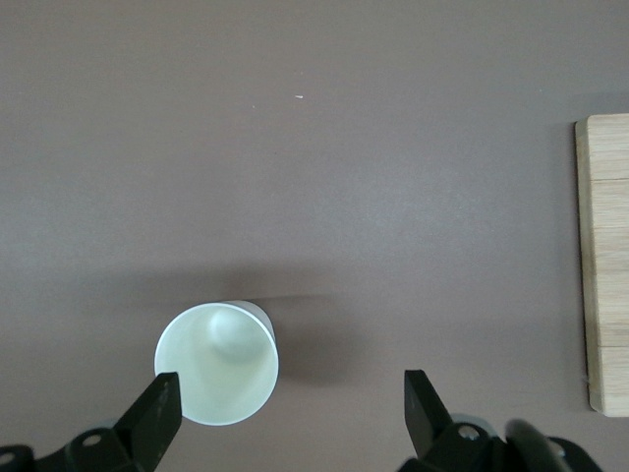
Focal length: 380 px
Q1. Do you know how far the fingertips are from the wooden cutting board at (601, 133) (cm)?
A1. 30.6 cm

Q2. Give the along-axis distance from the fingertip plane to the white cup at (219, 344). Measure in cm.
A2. 14.5 cm

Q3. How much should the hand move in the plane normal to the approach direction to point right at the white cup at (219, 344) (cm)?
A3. 6.8 cm left, 4.5 cm down

